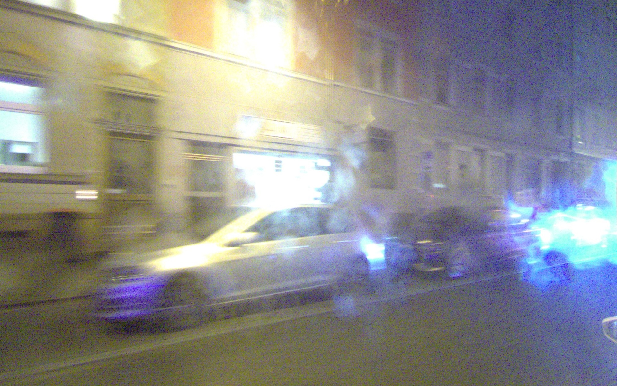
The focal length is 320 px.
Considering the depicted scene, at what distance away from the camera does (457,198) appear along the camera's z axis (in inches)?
545

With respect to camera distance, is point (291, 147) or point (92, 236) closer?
point (92, 236)

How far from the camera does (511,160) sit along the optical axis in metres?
16.4

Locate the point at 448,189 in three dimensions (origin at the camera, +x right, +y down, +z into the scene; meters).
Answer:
(5.93, -0.24, 13.64)

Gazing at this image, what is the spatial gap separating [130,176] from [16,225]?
228 centimetres

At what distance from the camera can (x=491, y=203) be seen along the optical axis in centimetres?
1527

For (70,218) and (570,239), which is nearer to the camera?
(70,218)

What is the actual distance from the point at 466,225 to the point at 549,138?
1632 cm

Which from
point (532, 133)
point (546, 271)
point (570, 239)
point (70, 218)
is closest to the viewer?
point (70, 218)

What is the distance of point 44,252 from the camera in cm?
662

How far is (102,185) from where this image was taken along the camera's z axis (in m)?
7.39

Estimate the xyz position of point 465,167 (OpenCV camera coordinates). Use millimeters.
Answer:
(6942, -1189, 14189)

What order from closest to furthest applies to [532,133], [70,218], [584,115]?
[70,218], [532,133], [584,115]

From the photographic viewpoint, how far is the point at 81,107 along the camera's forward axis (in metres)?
7.01

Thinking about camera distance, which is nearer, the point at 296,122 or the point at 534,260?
the point at 534,260

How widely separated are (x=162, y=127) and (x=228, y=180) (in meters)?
2.06

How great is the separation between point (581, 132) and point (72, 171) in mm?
26727

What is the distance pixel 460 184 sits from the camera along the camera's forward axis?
45.8 ft

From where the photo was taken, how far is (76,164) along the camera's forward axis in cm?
696

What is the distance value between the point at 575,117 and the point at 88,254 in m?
26.4

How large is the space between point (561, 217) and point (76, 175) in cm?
1311

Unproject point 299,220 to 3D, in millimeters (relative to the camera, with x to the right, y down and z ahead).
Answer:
(-173, 351, 4593)

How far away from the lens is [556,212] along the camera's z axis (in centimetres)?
1154
